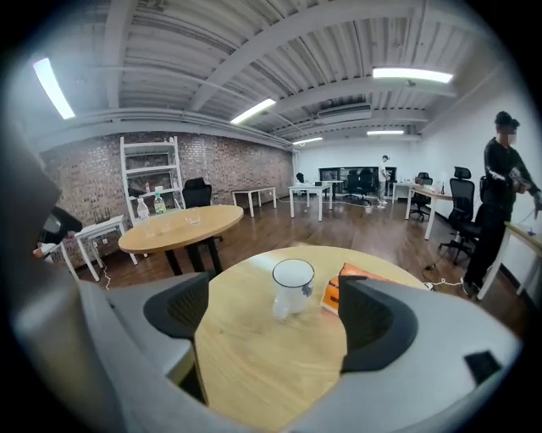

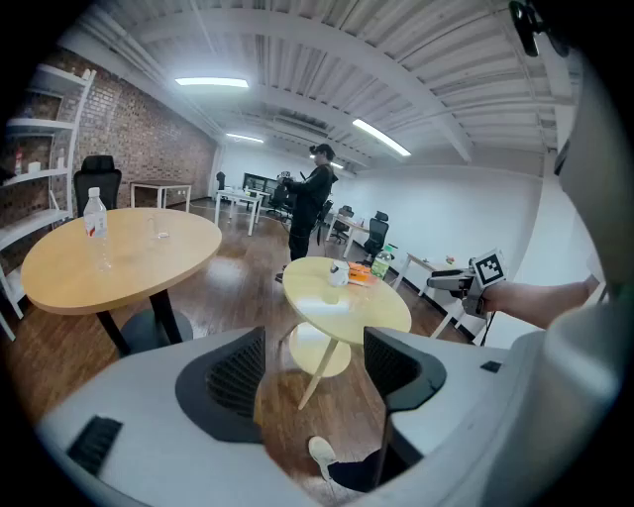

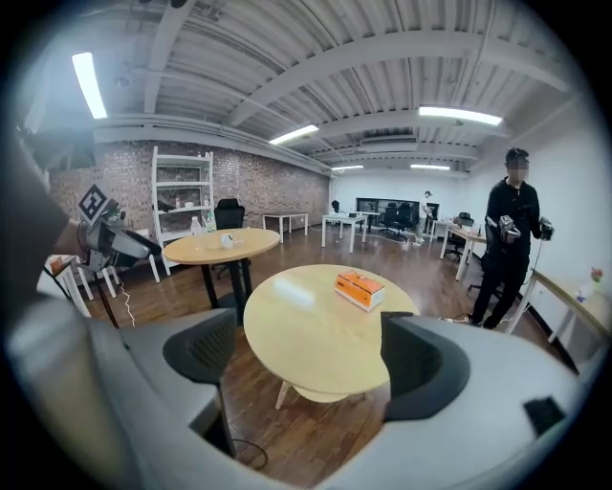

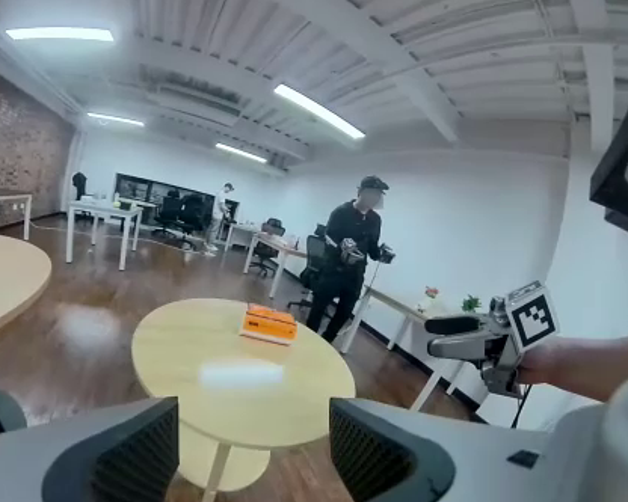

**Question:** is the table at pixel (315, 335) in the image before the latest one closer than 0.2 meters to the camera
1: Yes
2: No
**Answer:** 2

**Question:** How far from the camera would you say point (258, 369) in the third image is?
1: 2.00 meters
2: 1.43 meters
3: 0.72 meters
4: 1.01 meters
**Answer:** 3

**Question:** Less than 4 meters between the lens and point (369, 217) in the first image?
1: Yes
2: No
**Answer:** 1

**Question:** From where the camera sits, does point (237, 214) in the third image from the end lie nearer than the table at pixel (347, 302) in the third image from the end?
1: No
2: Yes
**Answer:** 1

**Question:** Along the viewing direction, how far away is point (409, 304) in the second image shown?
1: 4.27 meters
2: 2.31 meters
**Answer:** 2

